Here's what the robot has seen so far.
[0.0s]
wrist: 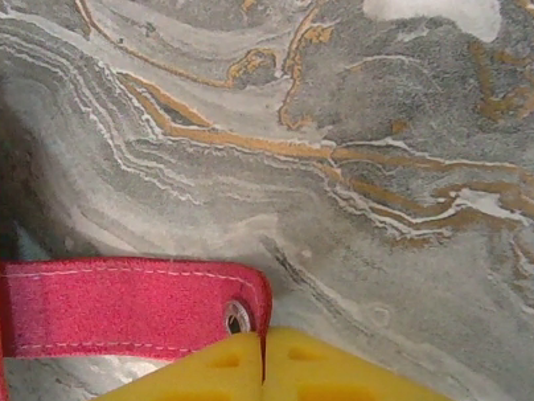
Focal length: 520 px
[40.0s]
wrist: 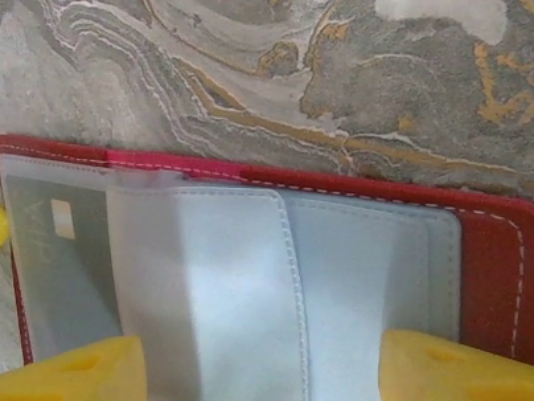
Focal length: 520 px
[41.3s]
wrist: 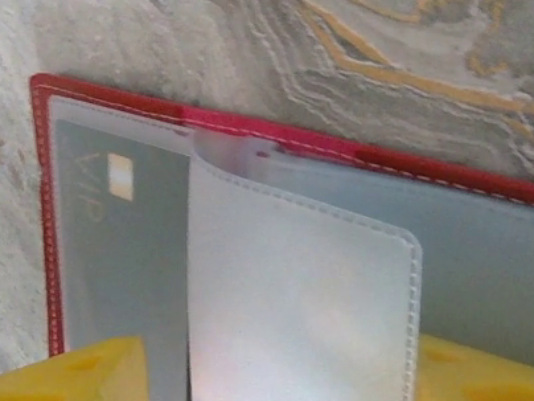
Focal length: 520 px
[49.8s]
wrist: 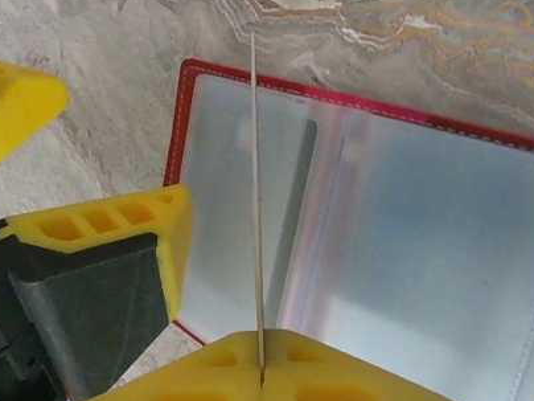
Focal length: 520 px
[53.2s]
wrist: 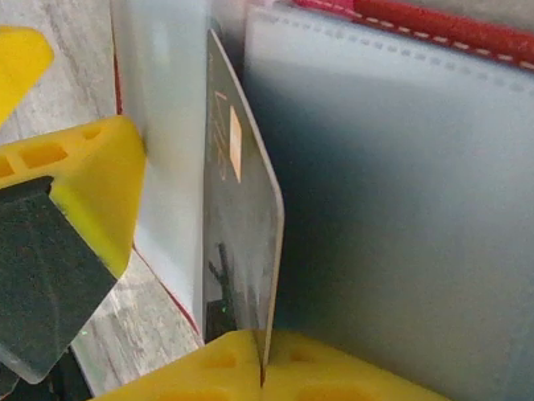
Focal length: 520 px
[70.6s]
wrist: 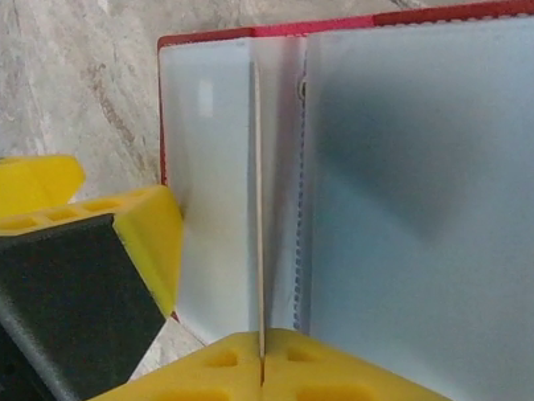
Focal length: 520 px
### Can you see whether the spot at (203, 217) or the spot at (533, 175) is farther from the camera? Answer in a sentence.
Comparing the spot at (203, 217) with the spot at (533, 175), the object at greater depth is the spot at (203, 217).

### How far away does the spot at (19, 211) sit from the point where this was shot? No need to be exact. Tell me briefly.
The spot at (19, 211) sits 9 in from the camera.

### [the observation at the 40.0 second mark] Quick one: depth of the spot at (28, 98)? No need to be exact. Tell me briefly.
The scene depth at the spot at (28, 98) is 6 in.

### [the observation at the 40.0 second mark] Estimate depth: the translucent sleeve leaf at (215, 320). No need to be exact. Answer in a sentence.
The distance from the camera to the translucent sleeve leaf at (215, 320) is 5 in.

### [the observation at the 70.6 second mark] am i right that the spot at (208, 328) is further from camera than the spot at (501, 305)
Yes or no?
Yes

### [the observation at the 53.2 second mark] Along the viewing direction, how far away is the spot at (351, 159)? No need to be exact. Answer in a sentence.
The camera sees the spot at (351, 159) at a depth of 3 in.

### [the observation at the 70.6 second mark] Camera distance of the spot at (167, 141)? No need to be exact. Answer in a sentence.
From where the picture was taken, the spot at (167, 141) is about 7 in away.

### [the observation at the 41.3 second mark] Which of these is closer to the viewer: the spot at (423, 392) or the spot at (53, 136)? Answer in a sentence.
Measured from the camera, the closer of the spot at (423, 392) and the spot at (53, 136) is the spot at (423, 392).

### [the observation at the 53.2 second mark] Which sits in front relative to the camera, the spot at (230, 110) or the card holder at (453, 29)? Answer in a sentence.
For the spot at (230, 110) versus the card holder at (453, 29), closer to the camera is the card holder at (453, 29).

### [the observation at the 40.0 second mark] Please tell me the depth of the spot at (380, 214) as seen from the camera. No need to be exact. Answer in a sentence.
From where the picture was taken, the spot at (380, 214) is about 4 in away.

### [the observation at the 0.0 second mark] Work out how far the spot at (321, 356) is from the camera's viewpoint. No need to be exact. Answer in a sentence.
The distance from the camera to the spot at (321, 356) comes out to 3 in.

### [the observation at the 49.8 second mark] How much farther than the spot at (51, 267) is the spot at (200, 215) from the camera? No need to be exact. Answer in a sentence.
From the camera, the spot at (200, 215) is more distant than the spot at (51, 267) by 3 in.

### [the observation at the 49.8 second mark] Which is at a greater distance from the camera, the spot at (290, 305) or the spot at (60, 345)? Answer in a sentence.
Of the spot at (290, 305) and the spot at (60, 345), the one with the larger depth is the spot at (290, 305).

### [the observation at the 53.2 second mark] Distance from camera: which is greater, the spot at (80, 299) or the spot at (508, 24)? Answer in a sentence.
Between the spot at (80, 299) and the spot at (508, 24), the one lying at greater depth is the spot at (80, 299).

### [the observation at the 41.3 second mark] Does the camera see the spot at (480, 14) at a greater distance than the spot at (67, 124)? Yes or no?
No

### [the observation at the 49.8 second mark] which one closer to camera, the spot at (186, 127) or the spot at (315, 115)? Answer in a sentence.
Between the spot at (315, 115) and the spot at (186, 127), the nearer to the camera turns out to be the spot at (315, 115).

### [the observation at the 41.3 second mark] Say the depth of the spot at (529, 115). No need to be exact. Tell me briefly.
The scene depth at the spot at (529, 115) is 3 in.

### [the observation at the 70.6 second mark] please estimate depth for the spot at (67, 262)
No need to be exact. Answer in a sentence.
The range from the camera to the spot at (67, 262) is 5 in.

